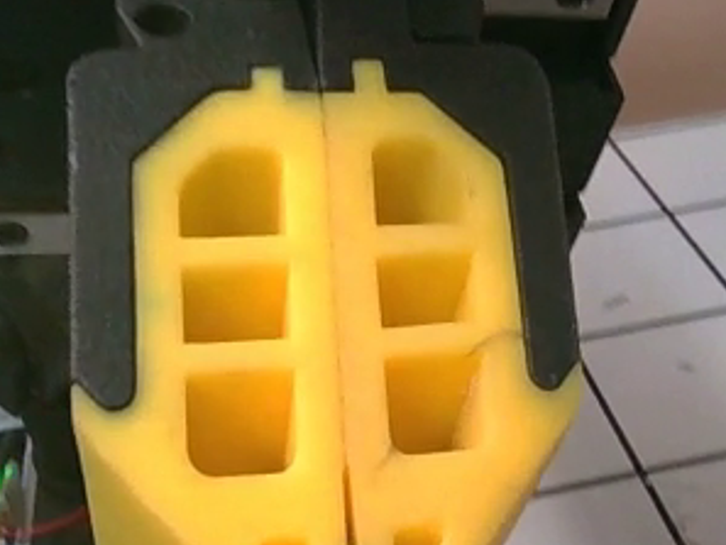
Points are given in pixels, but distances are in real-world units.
The point at 661,419 and the point at 147,74 sit about 0.415 metres from each other.
Seen from the camera, the point at 431,120 lies at a depth of 0.106 metres.
From the viewpoint of this photo, the point at 375,409 is 0.093 metres away.
In this image, the depth of the point at 661,419 is roughly 0.471 metres.
The photo places the point at 717,282 at a depth of 0.556 metres.
The camera's distance to the point at 514,311 comes out to 0.099 metres.
The camera is separated from the point at 147,74 by 0.103 metres.
